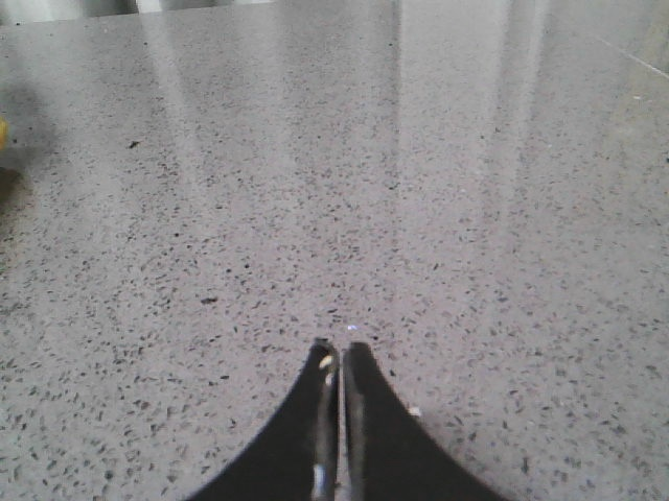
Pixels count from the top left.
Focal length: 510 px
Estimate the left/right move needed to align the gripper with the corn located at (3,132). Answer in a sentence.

The left-right offset of the corn located at (3,132) with respect to the end effector is 18.4 centimetres left.

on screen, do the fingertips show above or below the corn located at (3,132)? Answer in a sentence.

The fingertips appear below the corn located at (3,132) in the image.

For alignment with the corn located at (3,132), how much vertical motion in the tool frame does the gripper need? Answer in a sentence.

The tool-frame vertical offset from the gripper line to the corn located at (3,132) comes out to 2.6 centimetres up.

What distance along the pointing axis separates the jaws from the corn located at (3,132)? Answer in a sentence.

To be level with the corn located at (3,132), the gripper must still advance 19.4 centimetres.

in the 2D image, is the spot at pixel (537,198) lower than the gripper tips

No.

